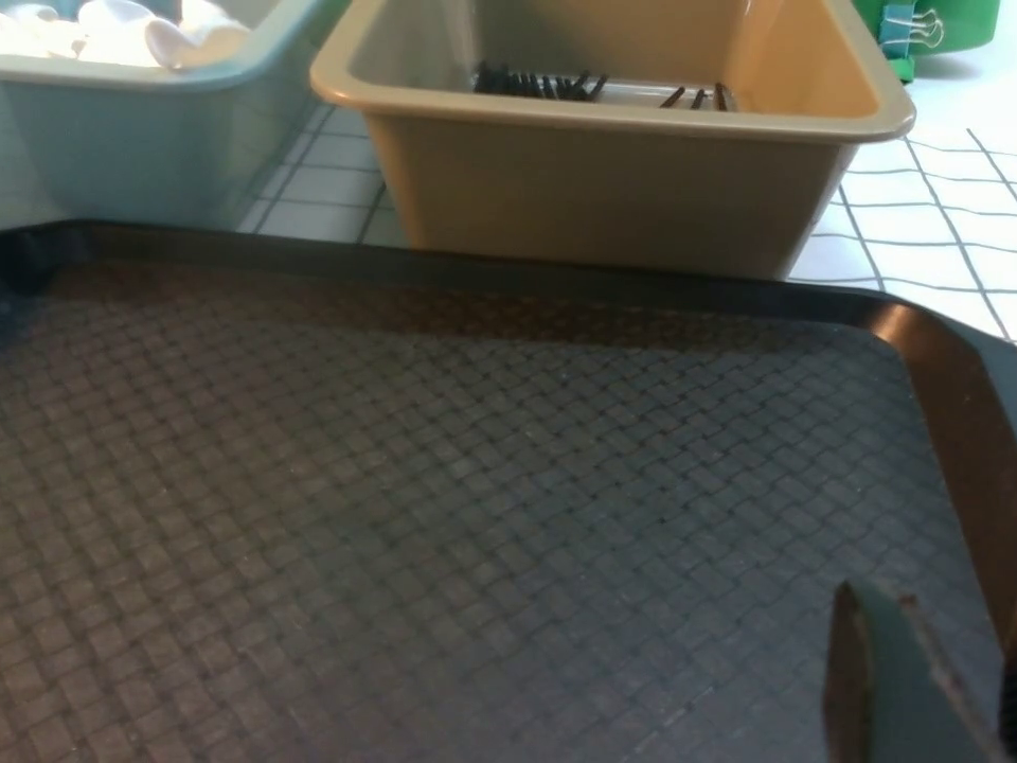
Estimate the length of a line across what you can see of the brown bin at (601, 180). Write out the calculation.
Actual size ≈ 19.8 cm
Opposite edges: (372, 139), (889, 139)
Apparent size = 889 - 372 = 517 px
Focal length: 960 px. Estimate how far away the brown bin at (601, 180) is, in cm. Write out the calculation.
Depth = focal length · actual size / apparent size = 960 · 19.8 / 517 = 36.8 cm
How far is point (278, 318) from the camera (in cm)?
39.4
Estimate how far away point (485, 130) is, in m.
0.37
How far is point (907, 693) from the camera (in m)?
0.09
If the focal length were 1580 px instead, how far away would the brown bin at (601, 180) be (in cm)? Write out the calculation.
Depth = focal length · actual size / apparent size = 1580 · 19.8 / 517 = 60.5 cm
